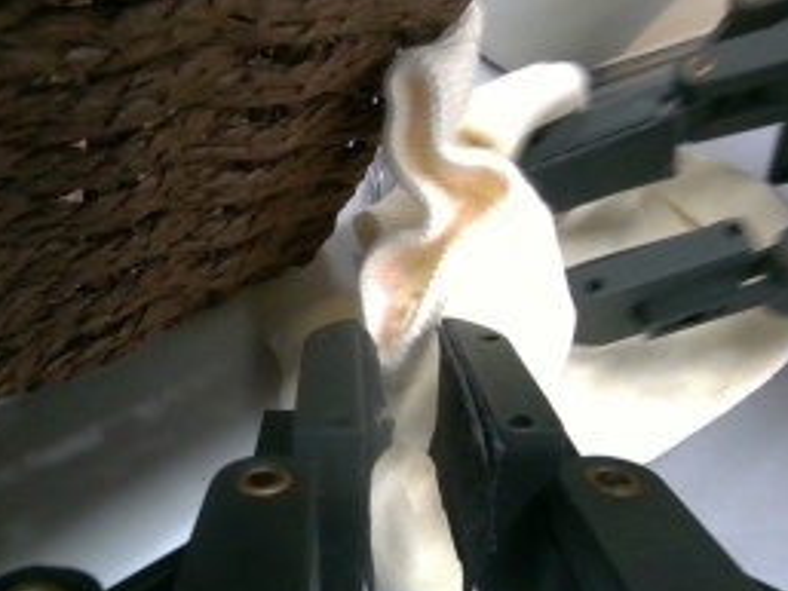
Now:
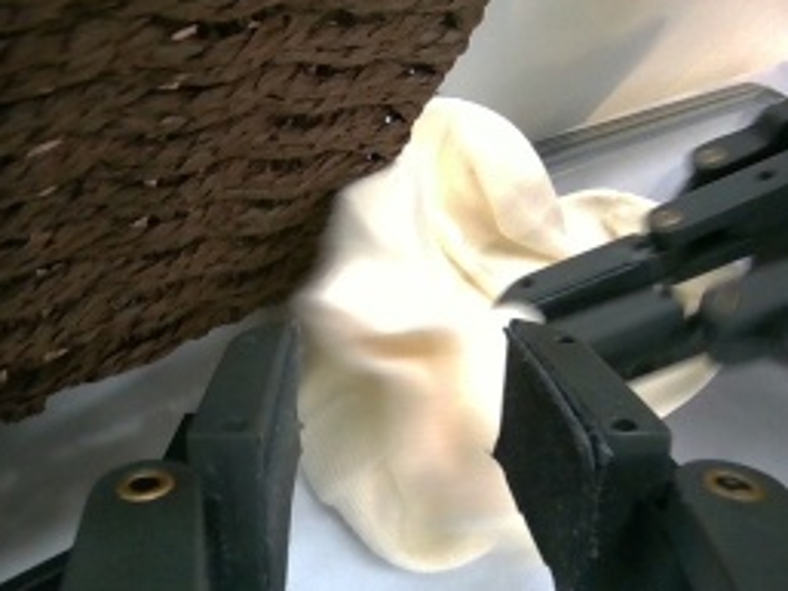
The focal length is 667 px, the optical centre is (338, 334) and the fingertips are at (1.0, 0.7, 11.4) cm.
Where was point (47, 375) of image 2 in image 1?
out of view
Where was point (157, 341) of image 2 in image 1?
[115, 337]
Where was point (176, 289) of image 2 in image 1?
[133, 275]
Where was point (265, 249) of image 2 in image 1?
[246, 220]
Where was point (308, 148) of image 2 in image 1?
[294, 91]
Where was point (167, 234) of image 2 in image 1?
[110, 210]
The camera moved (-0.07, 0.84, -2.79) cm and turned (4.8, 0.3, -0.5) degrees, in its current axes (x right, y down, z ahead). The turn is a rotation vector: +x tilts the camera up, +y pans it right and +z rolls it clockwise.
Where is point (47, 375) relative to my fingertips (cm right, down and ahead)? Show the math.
Same point in image 1: out of view, so can't triangulate
Depth ≈ 12.7 cm
Right of the camera = (x - centre x) · depth / focal length = (47 - 338) · 12.7 / 667 = -5.5 cm
Down from the camera = (y - centre y) · depth / focal length = (375 - 334) · 12.7 / 667 = 0.8 cm
Offset = (right, down, depth) - fingertips = (-5.5, 0.8, 12.7) - (1.0, 0.7, 11.4) = (-6.5, 0.1, 1.3) cm
Between the fingers? no
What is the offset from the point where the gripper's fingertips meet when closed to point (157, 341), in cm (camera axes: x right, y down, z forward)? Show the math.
Same point in image 1: (115, 337)
Lens distortion: small
Corrected for the turn = (115, 337) rotated by (-4.8, -0.3, 0.5) degrees = (110, 391)
Parallax in y = 391 - 341 = 50 px
Pixels from centre = 391 - 334 = 57 px
Depth = (focal length · move down - pixels from centre · move ahead) / parallax = (667 · 0.84 - 57 · (-2.79)) / 50 = (560.28 - (-159.03)) / 50 = 719.31 / 50 = 14.4 cm
Right of the camera = (x - centre x) · depth / focal length = (157 - 338) · 14.4 / 667 = -3.9 cm
Down from the camera = (y - centre y) · depth / focal length = (341 - 334) · 14.4 / 667 = 0.2 cm
Offset = (right, down, depth) - fingertips = (-3.9, 0.2, 14.4) - (1.0, 0.7, 11.4) = (-4.9, -0.5, 3.0) cm
Between the fingers? no
